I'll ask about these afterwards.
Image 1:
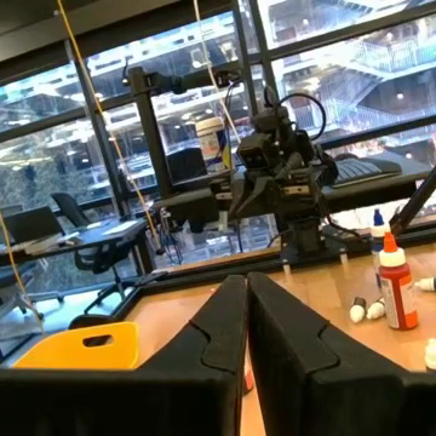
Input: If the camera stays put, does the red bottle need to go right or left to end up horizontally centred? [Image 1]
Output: left
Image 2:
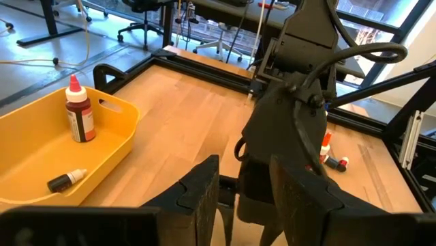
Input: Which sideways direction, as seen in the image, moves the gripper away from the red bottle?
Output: right
